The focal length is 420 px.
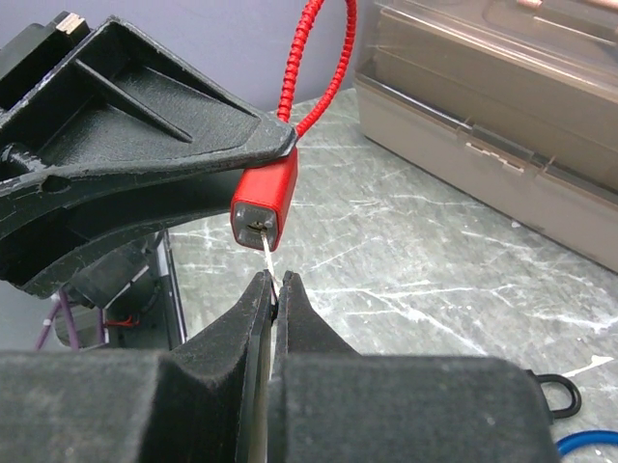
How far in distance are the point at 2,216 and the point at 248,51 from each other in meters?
0.558

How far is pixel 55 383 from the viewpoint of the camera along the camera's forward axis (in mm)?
31

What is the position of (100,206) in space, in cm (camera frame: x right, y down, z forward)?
(-8.8, -1.0, 17.3)

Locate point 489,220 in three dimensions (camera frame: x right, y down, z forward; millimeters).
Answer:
(233, -14, 549)

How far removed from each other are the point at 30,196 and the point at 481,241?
50.5 centimetres

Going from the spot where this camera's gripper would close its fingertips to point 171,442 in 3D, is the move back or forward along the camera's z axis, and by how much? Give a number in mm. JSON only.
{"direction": "back", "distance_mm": 112}

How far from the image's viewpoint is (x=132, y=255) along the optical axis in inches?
16.40

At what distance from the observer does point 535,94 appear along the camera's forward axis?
415mm

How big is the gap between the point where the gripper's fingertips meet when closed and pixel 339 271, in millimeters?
379

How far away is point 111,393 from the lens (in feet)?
0.102

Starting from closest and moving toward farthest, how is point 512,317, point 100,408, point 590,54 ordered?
1. point 100,408
2. point 590,54
3. point 512,317

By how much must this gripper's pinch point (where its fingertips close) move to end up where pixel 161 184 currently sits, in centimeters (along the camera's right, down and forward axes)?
(-5.2, -3.8, 2.7)

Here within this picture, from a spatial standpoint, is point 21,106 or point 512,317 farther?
point 512,317

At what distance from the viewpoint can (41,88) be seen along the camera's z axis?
13.6cm

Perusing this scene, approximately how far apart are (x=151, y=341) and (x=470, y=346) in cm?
36.2

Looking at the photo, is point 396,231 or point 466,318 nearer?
point 466,318

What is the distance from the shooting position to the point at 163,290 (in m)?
0.520

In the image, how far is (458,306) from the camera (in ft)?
1.609

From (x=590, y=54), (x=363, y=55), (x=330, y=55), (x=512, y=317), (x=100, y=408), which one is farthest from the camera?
(x=330, y=55)

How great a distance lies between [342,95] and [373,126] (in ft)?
0.407

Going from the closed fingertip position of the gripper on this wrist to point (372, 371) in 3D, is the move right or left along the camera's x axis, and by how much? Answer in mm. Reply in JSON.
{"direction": "right", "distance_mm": 16}

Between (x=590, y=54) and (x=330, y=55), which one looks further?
(x=330, y=55)

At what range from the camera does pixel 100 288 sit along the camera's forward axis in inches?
15.66

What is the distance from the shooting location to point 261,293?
11.8 cm

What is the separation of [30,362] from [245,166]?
0.400 feet

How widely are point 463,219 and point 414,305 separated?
140 millimetres

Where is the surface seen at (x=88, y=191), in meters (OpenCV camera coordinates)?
(-0.077, -0.014, 0.143)
